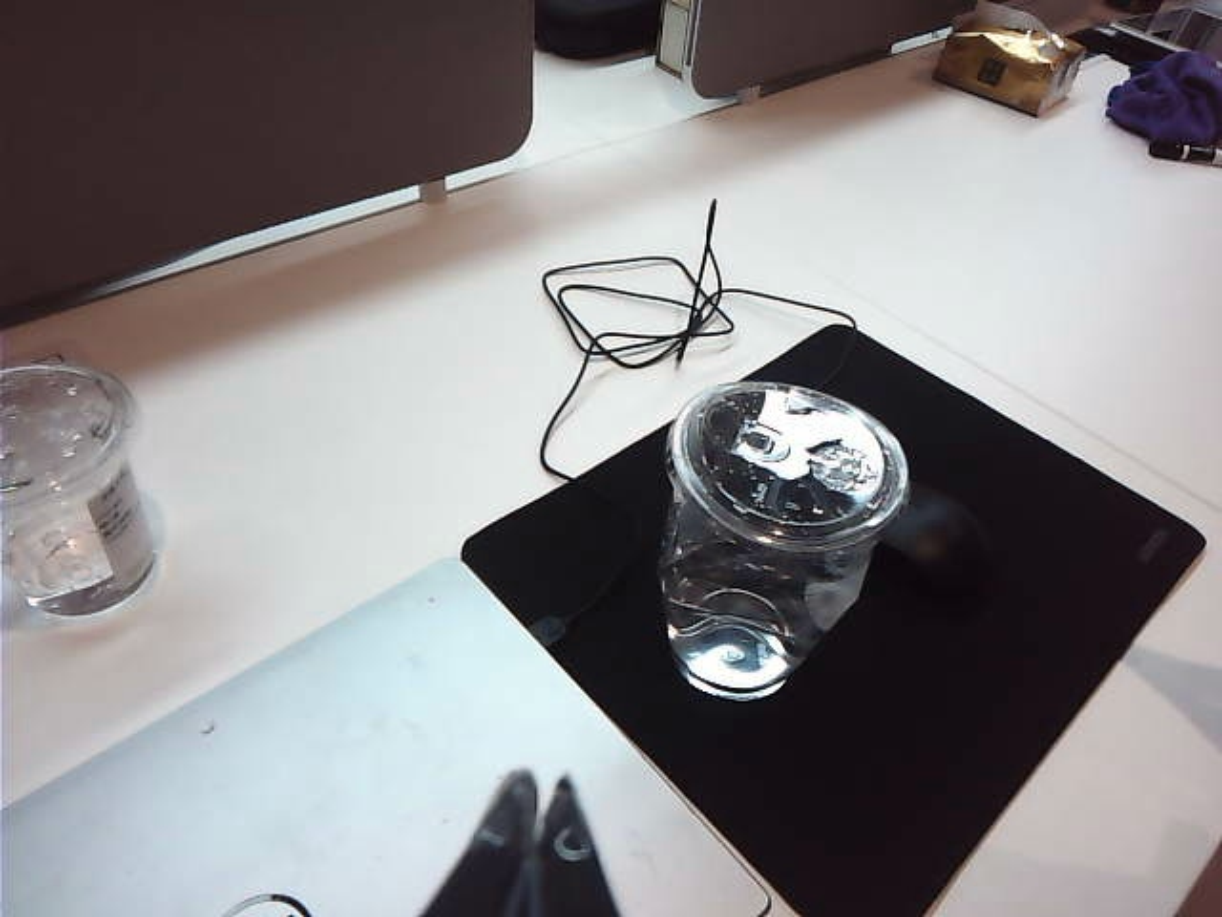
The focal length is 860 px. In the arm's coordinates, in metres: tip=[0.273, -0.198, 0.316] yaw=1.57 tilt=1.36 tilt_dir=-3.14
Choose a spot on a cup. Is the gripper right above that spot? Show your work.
Cup: at (787, 476)
Where the gripper would land: below the image
Error right in the image ~ 0.074 m
Error up in the image ~ 0.211 m
Image right, in the arm's axes = (cos(yaw), sin(yaw)) = (cos(1.57), sin(1.57)) = (0.001, 1.000)
Image up, in the arm's axes = (-sin(yaw), cos(yaw)) = (-1.000, 0.001)
Move = error right * image right + error up * image up = 0.074 * (0.001, 1.000) + 0.211 * (-1.000, 0.001) = (-0.211, 0.074) m
New position = tip + move = (0.273, -0.198) + (-0.211, 0.074) = (0.062, -0.124) m
Distance to move = sqrt((-0.211)**2 + 0.074**2) = 0.224 m
Lined up (within 0.02 m)? 0.224 >= 0.02, so no
